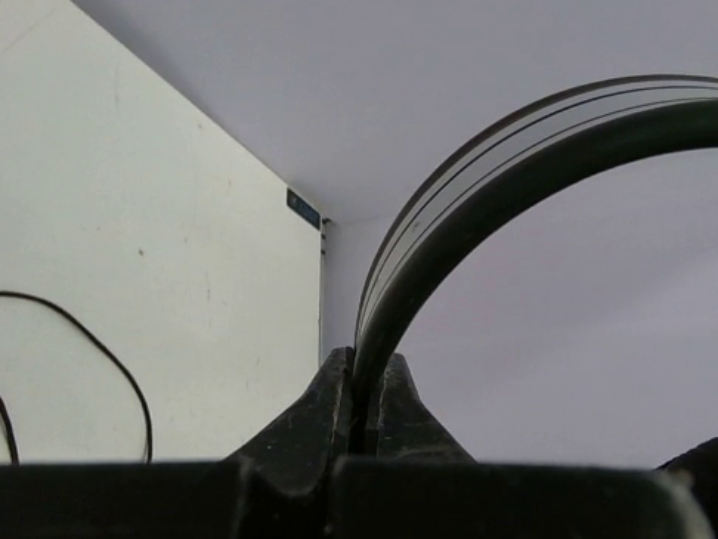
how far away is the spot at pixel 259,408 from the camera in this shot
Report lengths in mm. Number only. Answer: 746
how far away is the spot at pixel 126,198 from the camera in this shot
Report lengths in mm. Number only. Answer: 616
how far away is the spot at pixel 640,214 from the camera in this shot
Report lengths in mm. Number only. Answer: 856
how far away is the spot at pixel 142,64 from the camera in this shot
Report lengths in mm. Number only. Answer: 670
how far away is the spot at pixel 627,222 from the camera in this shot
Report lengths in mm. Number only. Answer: 862
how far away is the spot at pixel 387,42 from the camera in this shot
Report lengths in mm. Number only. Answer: 636
